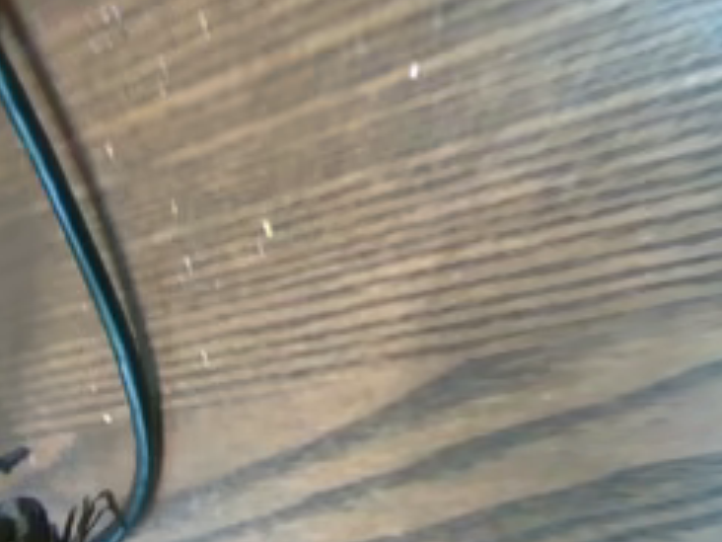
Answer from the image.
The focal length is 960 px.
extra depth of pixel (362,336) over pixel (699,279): 1.5 inches.
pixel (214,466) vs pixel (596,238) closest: Pixel (596,238).
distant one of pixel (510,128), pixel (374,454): Pixel (374,454).
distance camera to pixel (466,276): 6.0 inches.
